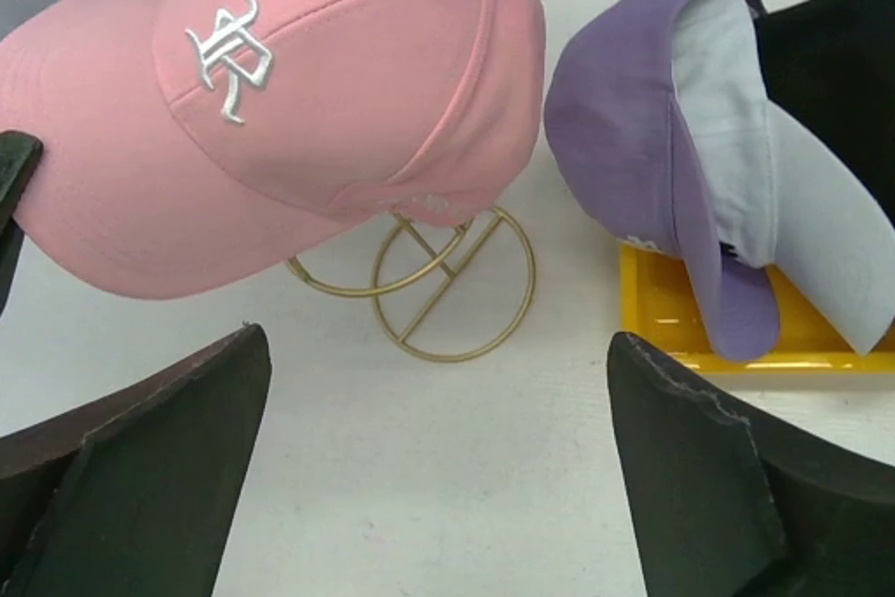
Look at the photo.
**Is 240 mm more than the distance from the fingertips to the black cap at <850, 70>? Answer in JSON.**
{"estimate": false}

**Is 400 mm more than the distance from the fingertips to the pink hat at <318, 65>? Answer in JSON.**
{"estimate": true}

